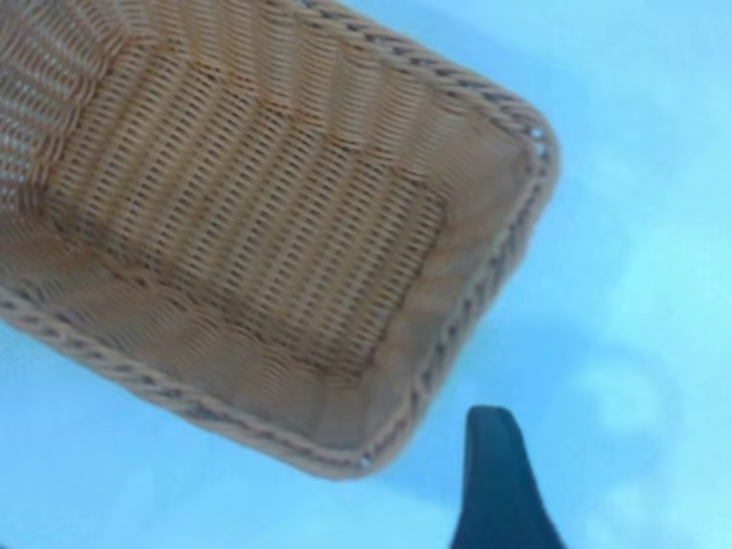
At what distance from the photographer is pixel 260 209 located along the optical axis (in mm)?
426

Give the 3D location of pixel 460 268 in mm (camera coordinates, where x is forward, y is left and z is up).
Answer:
(356, -51, 6)

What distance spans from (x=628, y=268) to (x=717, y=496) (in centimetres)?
13.8

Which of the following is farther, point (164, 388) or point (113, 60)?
point (113, 60)

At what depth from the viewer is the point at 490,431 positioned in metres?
0.112

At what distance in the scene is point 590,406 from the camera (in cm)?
40.9

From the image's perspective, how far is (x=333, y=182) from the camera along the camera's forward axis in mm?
424

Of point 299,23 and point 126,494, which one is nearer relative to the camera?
point 299,23

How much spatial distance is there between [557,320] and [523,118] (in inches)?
5.37

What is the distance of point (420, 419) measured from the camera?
0.322 meters

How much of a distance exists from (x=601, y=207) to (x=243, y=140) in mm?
222

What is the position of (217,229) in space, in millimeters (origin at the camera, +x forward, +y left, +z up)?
(426, 87, 31)

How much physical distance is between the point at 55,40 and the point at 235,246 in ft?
0.496

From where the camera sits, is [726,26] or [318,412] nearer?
[318,412]

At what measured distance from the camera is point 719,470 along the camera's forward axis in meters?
0.399

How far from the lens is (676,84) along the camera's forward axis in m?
0.426

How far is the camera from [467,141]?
36.5cm

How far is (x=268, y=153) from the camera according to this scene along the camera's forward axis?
430 mm

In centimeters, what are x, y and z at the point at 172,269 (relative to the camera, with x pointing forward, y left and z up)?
(42.4, 11.4, 0.6)

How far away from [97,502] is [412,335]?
0.220 meters

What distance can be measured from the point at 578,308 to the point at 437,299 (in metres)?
0.105
